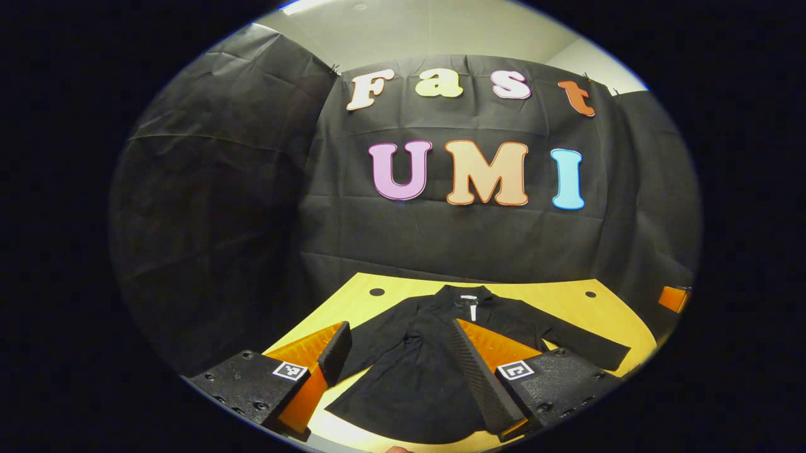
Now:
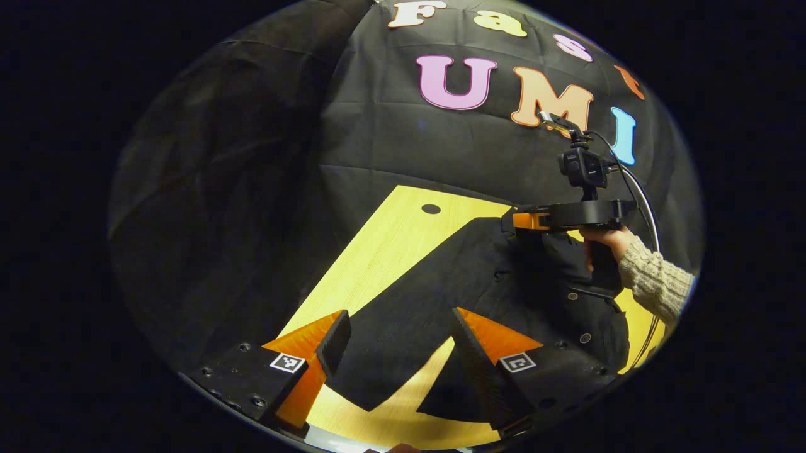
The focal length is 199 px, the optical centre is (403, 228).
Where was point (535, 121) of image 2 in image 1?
[469, 198]
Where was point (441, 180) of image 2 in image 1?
[396, 264]
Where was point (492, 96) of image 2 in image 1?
[430, 181]
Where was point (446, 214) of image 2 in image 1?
[388, 296]
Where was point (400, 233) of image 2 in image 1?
[344, 313]
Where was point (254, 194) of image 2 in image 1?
[246, 274]
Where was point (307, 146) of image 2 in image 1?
[288, 236]
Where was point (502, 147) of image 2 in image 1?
[445, 228]
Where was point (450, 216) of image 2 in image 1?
[391, 297]
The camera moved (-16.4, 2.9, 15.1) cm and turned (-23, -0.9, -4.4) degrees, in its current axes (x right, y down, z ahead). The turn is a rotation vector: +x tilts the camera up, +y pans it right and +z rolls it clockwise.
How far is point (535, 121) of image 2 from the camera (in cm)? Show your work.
Match in image 1: (469, 198)
Lens distortion: too large to triangulate
Depth by eye ~ 50.4 cm
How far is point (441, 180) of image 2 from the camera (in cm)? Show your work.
Match in image 1: (396, 264)
Lens distortion: too large to triangulate
Depth by eye ~ 77.4 cm
